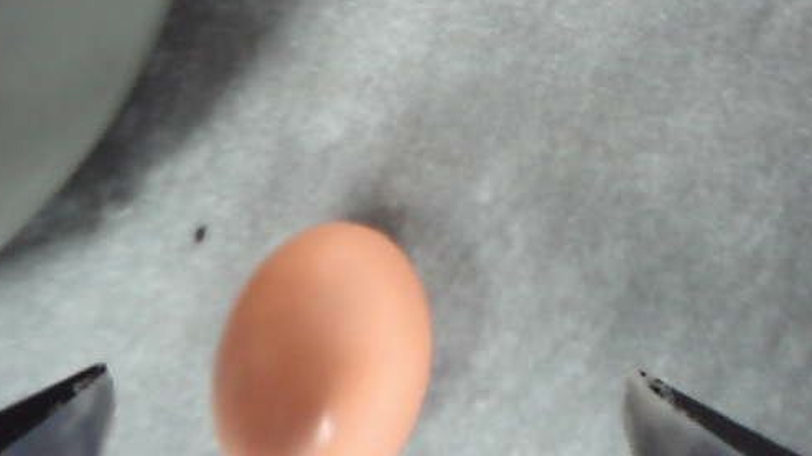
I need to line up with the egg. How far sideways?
0.4 inches left.
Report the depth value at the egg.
5.4 inches.
